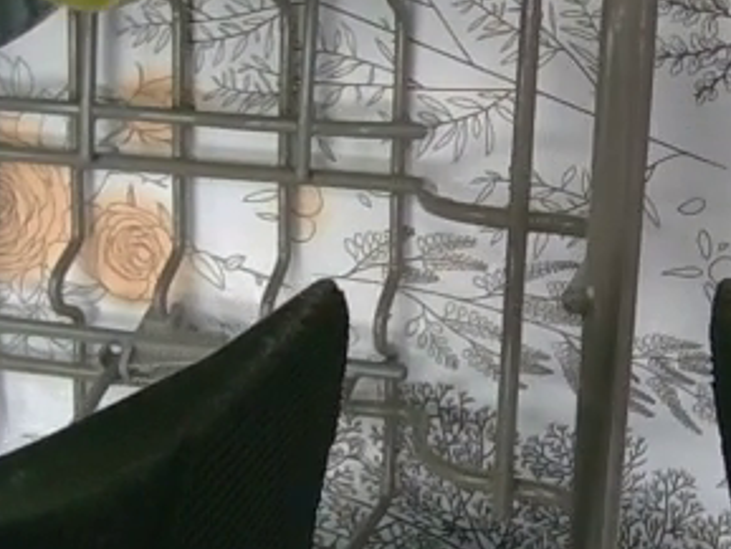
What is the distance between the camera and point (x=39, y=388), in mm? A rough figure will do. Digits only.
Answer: 299
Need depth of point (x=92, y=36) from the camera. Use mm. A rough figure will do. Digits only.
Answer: 265
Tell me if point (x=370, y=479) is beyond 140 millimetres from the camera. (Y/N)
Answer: Y
